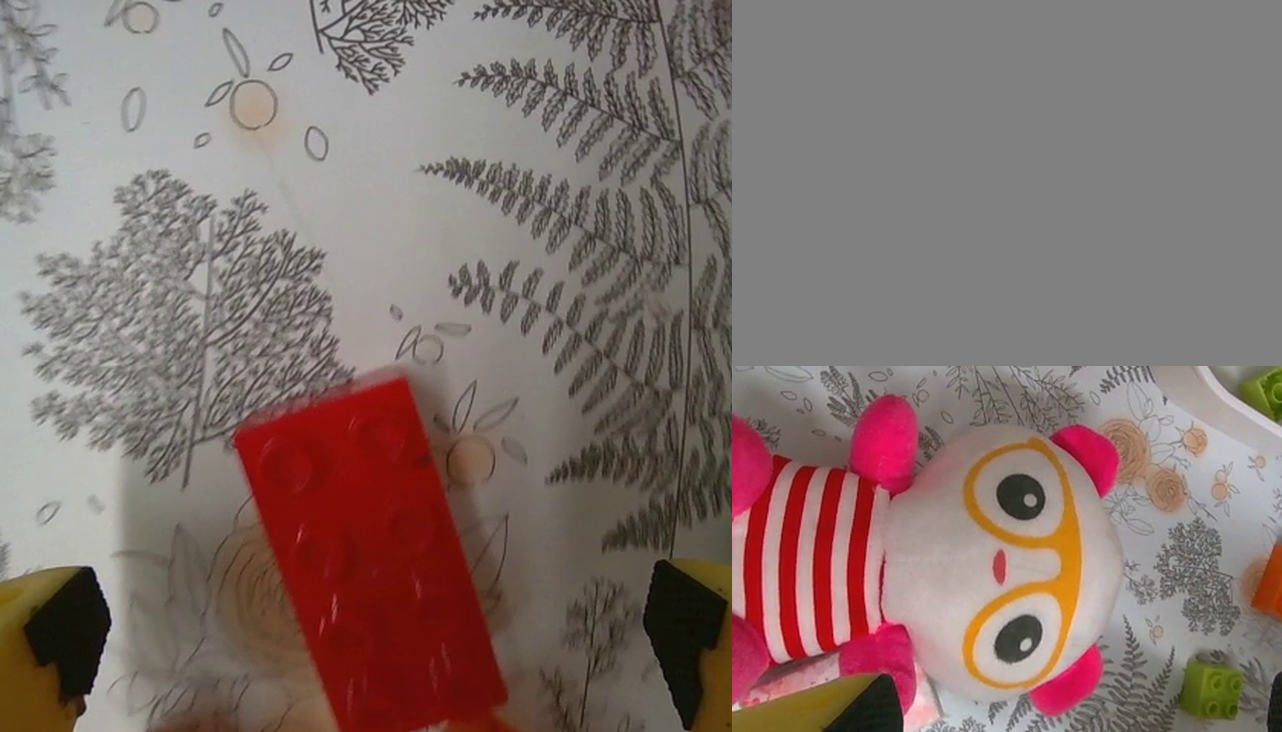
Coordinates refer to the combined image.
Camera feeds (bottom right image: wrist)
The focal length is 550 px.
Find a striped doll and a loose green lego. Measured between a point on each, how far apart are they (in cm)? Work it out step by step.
Striped doll: pixel (901, 566), depth ~ 21.0 cm
Loose green lego: pixel (1212, 689), depth ~ 33.8 cm
Offset across the image ~ 17.8 cm
Depth offset = 33.8 - 21.0 = 12.8 cm
Straight-line distance = sqrt(offset across the image**2 + depth offset**2) = sqrt(17.8**2 + 12.8**2) = 21.9 cm
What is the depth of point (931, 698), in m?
0.259
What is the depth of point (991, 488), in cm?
22.7
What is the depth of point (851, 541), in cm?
21.0
